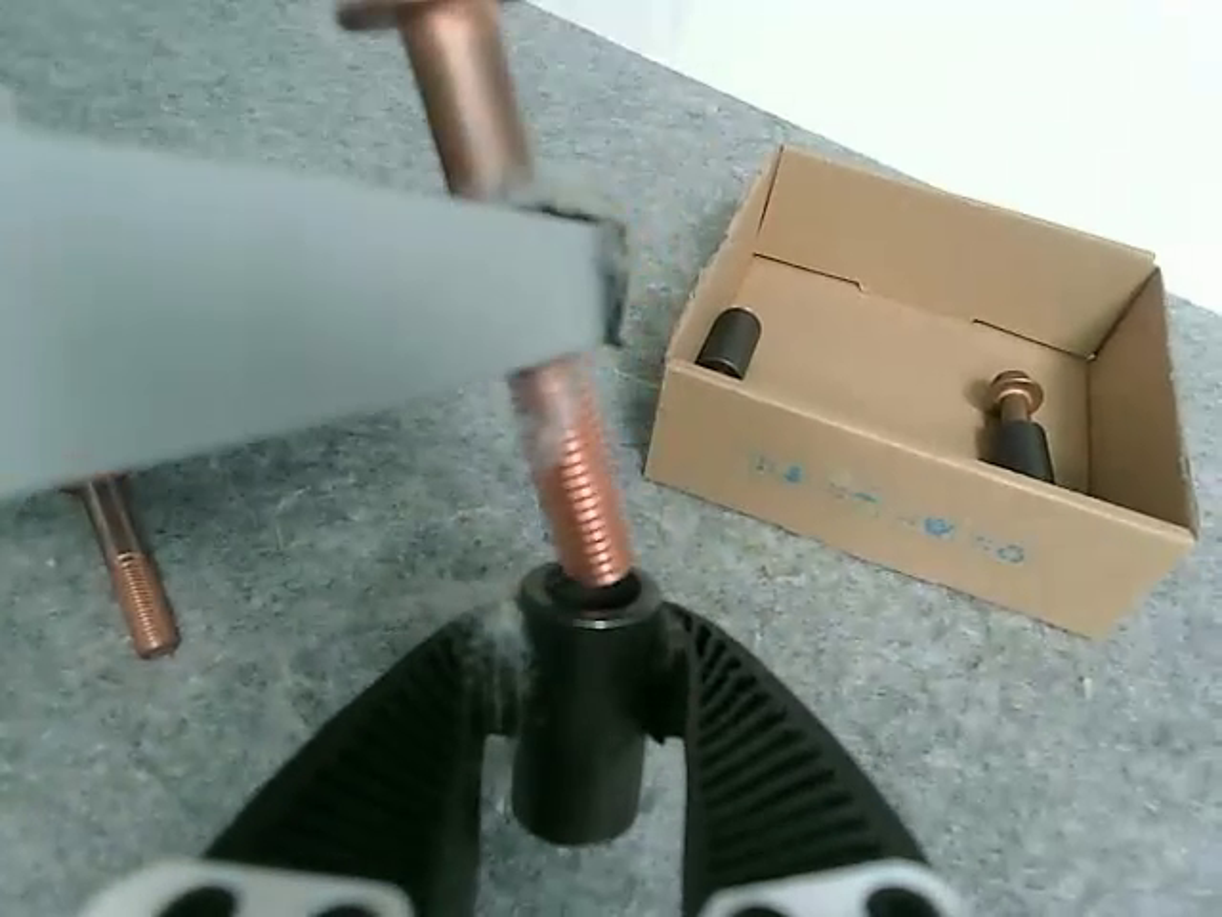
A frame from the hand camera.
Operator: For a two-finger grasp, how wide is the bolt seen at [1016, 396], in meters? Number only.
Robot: 0.020
